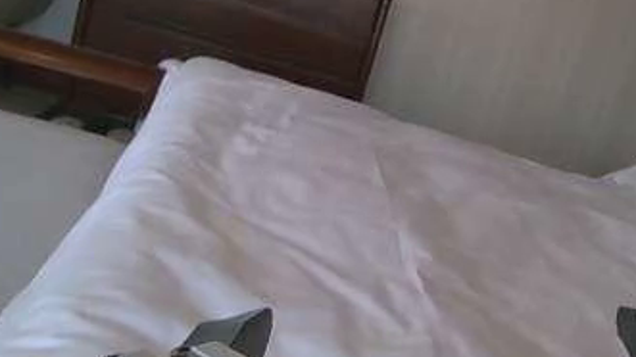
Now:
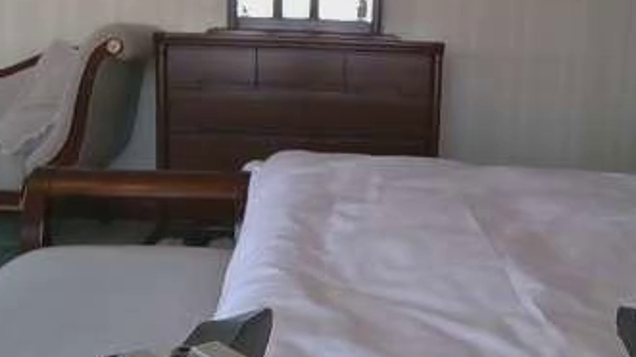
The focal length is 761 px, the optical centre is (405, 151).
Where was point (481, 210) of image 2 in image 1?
[389, 165]
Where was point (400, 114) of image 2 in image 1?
[334, 49]
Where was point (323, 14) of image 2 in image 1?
out of view
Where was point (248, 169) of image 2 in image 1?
[165, 67]
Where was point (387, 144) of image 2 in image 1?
[314, 77]
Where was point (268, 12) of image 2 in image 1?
out of view
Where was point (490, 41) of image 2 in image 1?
[442, 0]
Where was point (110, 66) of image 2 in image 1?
out of view
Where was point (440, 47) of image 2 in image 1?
out of view
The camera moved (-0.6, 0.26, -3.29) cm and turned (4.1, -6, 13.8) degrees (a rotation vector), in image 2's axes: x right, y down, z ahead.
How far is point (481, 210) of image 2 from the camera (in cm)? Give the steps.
In image 1: (389, 165)
Lens distortion: small
Corrected for the turn = (389, 165) rotated by (-4.1, 6, -13.8) degrees = (479, 213)
Shift in y = 213 - 210 = 3 px, too small to triangulate
Estimated depth ≈ 116.6 cm
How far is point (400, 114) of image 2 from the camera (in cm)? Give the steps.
In image 1: (334, 49)
Lens distortion: small
Corrected for the turn = (334, 49) rotated by (-4.1, 6, -13.8) degrees = (398, 114)
Shift in x = 398 - 400 = -2 px, too small to triangulate
Estimated depth ≈ 310.3 cm
